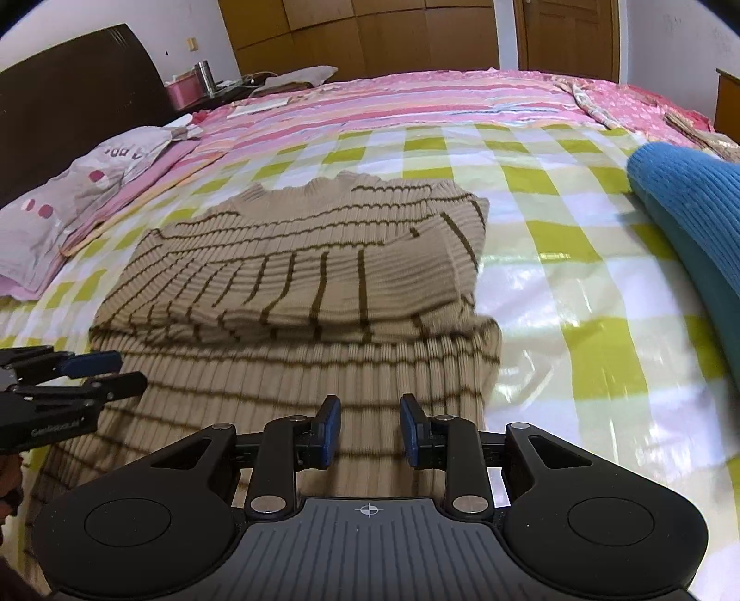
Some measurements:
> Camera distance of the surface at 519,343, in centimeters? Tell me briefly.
The camera is separated from the surface at 519,343 by 20.1 cm.
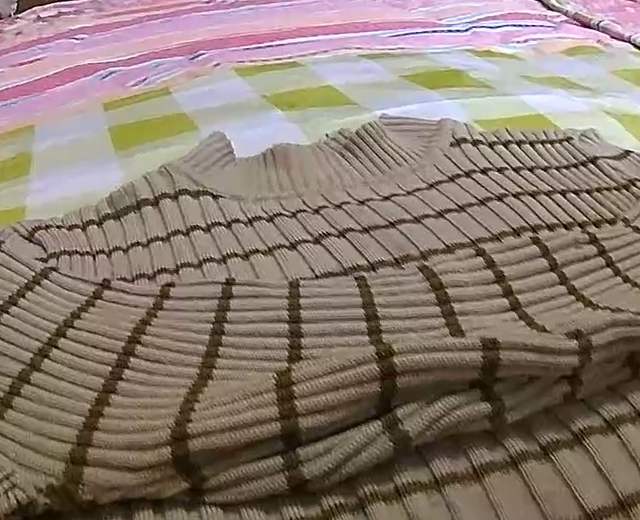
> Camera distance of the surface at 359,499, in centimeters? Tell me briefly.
The camera is separated from the surface at 359,499 by 18.0 cm.
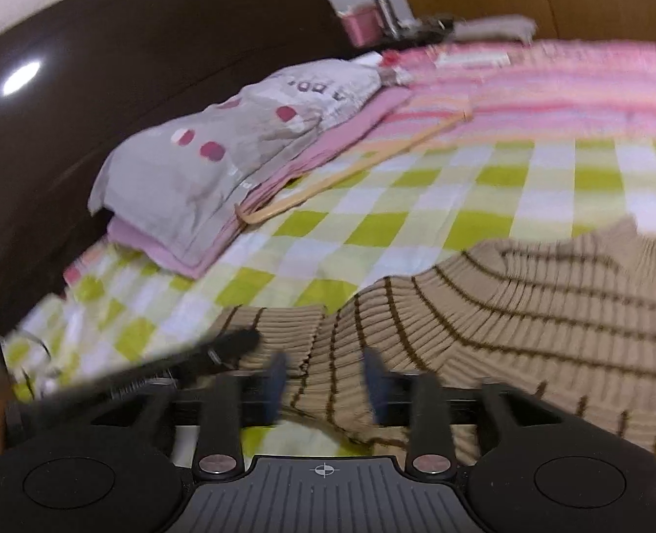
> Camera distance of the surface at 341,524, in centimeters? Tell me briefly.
The camera is separated from the surface at 341,524 by 4.3 cm.
